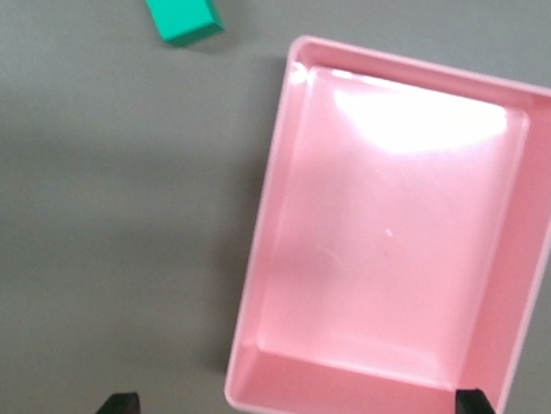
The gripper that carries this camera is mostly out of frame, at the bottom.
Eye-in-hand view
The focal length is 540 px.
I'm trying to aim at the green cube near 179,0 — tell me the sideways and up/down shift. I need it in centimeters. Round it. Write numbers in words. twelve centimetres to the left / twenty centimetres up
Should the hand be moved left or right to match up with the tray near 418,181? right
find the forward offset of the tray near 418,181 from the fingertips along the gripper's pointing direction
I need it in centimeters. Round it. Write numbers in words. thirty-seven centimetres
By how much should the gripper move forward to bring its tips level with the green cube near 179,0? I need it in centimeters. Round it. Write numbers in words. thirty-three centimetres
